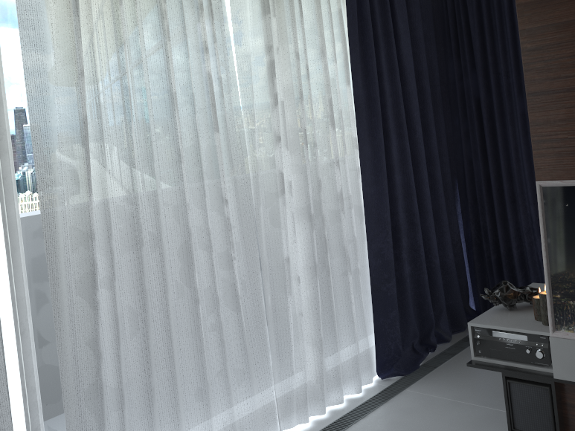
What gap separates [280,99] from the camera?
3.48m

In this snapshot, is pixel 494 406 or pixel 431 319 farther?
pixel 431 319

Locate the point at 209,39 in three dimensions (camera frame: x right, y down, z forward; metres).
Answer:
(-0.38, -0.85, 3.11)

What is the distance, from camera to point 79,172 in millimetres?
2601

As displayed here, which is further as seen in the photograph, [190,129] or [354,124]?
[354,124]

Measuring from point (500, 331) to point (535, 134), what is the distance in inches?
38.7

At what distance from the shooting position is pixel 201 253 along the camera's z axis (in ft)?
10.3

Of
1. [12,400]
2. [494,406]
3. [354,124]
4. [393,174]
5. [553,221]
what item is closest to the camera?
[12,400]

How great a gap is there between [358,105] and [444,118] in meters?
1.09

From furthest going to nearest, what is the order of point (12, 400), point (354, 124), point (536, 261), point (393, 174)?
point (536, 261) > point (393, 174) > point (354, 124) > point (12, 400)

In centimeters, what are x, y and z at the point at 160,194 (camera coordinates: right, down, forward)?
(-57, -10, 298)

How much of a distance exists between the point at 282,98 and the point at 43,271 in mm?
1482

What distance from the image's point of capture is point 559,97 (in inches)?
113

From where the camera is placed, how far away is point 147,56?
2908 mm

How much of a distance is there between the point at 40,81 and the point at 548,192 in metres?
2.22

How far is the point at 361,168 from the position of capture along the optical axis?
397cm

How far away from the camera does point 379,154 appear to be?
13.4ft

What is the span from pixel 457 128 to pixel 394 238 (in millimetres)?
1073

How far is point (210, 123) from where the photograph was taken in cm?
310

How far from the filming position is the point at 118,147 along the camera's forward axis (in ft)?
9.09

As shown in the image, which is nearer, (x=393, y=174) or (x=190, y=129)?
(x=190, y=129)

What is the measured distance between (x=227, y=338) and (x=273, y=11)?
1700 mm

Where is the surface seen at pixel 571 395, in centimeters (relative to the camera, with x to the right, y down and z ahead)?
(128, 81, 309)
